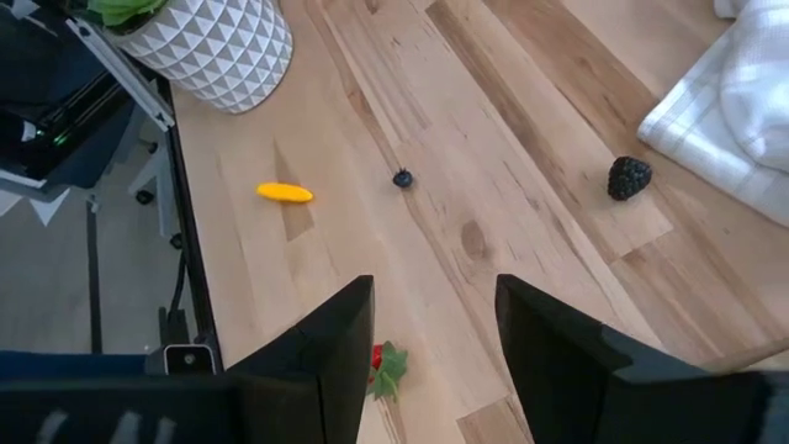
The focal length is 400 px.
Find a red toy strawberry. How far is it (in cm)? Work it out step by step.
Location: (387, 365)
Opposite edges: (385, 395), (391, 343)
Size in pixels = √((391 - 385)² + (395 - 343)²) = 52 px
True size ≈ 3.4 cm
Depth = focal length · true size / size in pixels = 400 · 3.4 / 52 = 26.2 cm
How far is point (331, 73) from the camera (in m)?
0.401
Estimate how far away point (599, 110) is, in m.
0.275
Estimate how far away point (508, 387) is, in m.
0.250
